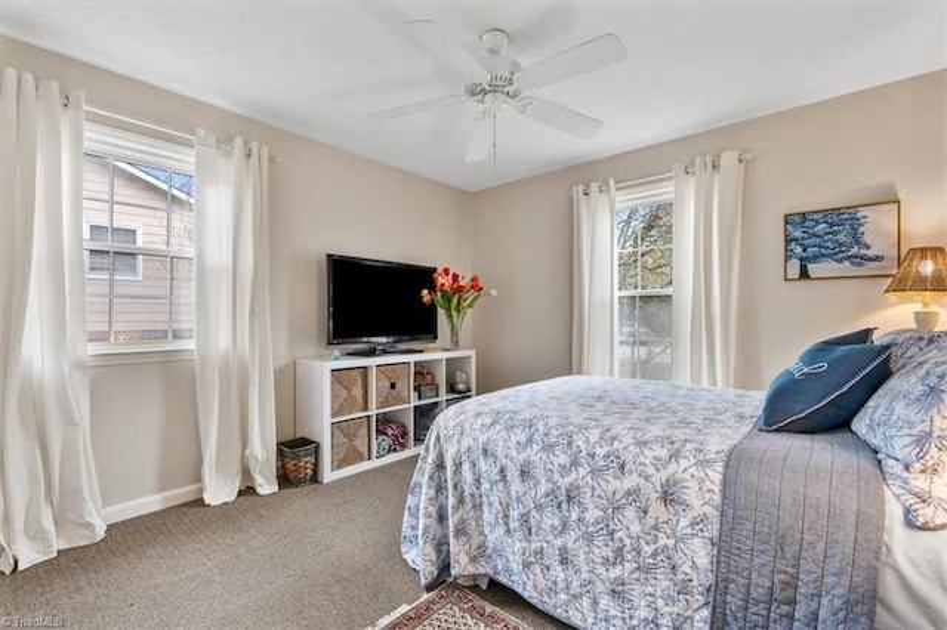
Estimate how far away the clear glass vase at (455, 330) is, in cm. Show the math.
Edges: (456, 311), (458, 349)
Actual span ≈ 34.8 cm
Apparent span = sqrt((458 - 456)^2 + (349 - 311)^2) = 38 px
Focal length ≈ 440 px
Depth = focal length * actual span / apparent span = 440 * 34.8 / 38 = 402.9 cm
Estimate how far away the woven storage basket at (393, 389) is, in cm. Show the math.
Edges: (392, 364), (392, 406)
Actual span ≈ 33.2 cm
Apparent span = 406 - 364 = 42 px
Depth = focal length * actual span / apparent span = 440 * 33.2 / 42 = 347.8 cm
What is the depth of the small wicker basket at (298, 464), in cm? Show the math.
Edges: (298, 436), (298, 486)
Actual span ≈ 33.1 cm
Apparent span = 486 - 436 = 50 px
Depth = focal length * actual span / apparent span = 440 * 33.1 / 50 = 291.3 cm
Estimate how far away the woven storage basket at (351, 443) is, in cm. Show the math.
Edges: (350, 419), (350, 466)
Actual span ≈ 33.7 cm
Apparent span = 466 - 419 = 47 px
Depth = focal length * actual span / apparent span = 440 * 33.7 / 47 = 315.5 cm
